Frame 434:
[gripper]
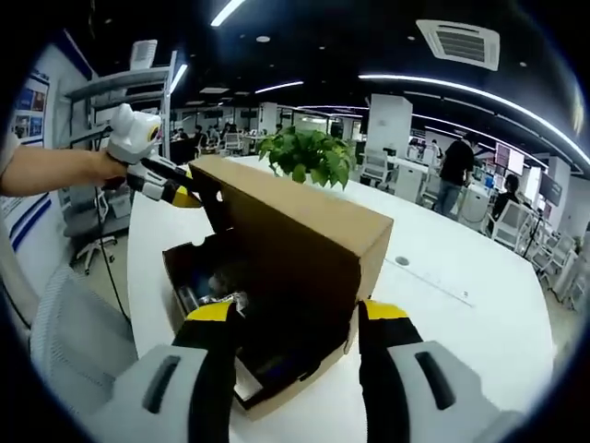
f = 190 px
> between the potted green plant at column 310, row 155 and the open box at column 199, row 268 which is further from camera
The potted green plant
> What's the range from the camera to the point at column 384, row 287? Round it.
Roughly 37 cm
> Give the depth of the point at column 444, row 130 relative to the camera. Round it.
Roughly 428 cm
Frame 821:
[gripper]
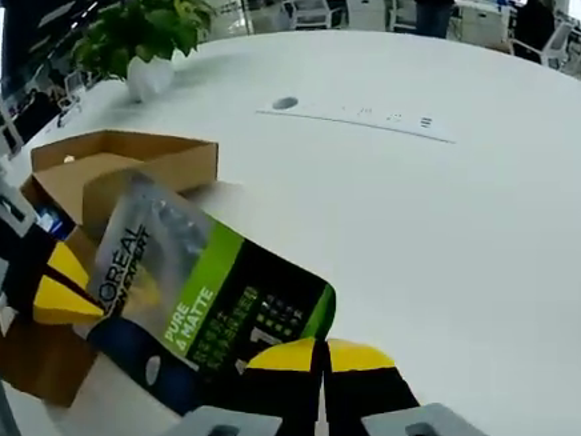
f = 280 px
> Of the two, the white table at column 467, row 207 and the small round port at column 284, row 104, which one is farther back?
The small round port
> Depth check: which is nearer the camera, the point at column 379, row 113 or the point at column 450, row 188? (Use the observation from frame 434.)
The point at column 450, row 188
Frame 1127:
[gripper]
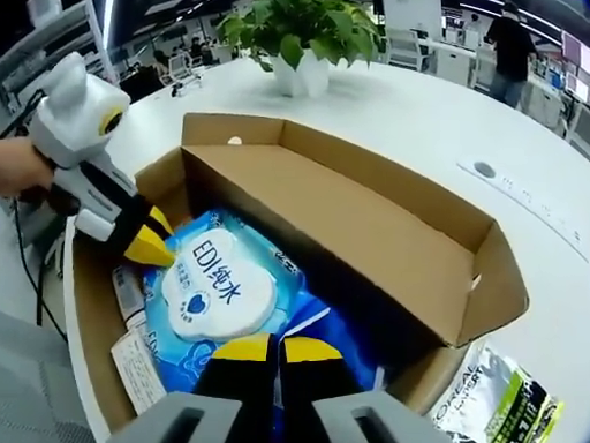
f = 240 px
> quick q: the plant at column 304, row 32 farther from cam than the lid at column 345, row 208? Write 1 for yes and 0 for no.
1
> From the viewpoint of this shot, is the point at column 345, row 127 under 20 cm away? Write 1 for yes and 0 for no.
0
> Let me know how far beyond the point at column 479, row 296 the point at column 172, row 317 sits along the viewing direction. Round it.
Roughly 3 cm
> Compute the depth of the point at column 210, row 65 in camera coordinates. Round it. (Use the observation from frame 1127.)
Roughly 487 cm
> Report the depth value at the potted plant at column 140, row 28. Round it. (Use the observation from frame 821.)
Roughly 46 cm
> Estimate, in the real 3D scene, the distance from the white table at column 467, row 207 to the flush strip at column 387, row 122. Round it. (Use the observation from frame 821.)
Roughly 17 cm
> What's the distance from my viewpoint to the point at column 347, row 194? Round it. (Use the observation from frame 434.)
Roughly 91 cm
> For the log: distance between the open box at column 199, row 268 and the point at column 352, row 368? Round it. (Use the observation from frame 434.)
Roughly 32 cm
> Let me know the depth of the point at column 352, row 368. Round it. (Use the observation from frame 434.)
Roughly 21 cm
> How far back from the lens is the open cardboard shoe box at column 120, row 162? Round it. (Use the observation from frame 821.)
Roughly 36 cm
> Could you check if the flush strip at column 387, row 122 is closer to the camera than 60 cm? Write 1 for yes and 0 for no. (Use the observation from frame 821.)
1
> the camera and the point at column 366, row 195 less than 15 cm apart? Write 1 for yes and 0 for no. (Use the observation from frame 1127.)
0
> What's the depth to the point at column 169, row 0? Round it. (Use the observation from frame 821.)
Roughly 47 cm
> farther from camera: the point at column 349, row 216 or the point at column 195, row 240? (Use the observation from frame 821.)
The point at column 349, row 216
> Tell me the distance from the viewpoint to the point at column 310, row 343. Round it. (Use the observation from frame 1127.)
Roughly 10 cm
